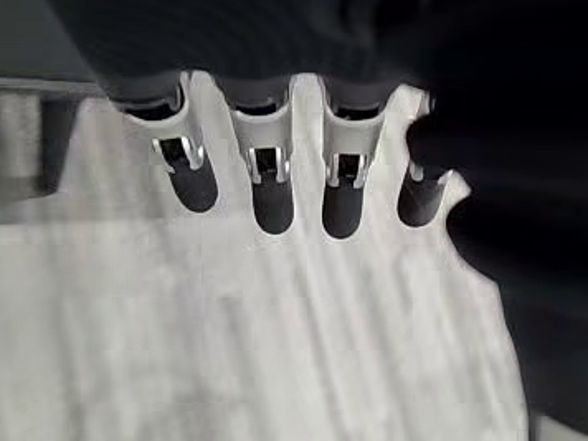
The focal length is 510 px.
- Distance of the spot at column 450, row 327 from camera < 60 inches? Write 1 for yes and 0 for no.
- 1
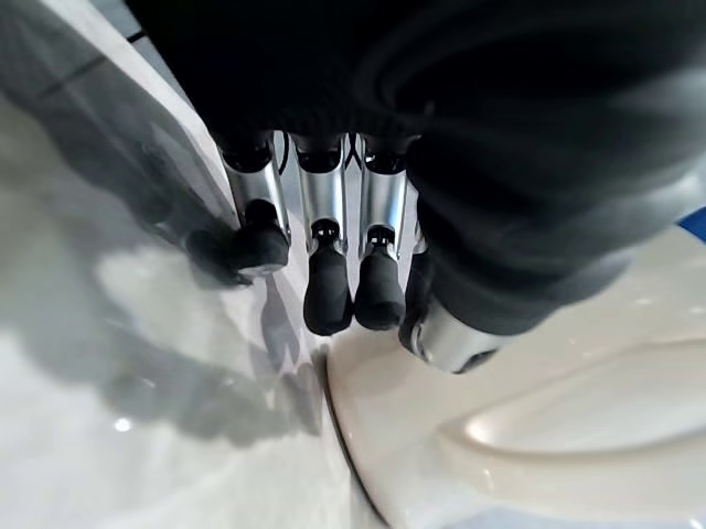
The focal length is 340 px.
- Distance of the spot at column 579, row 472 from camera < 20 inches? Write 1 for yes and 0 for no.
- 1
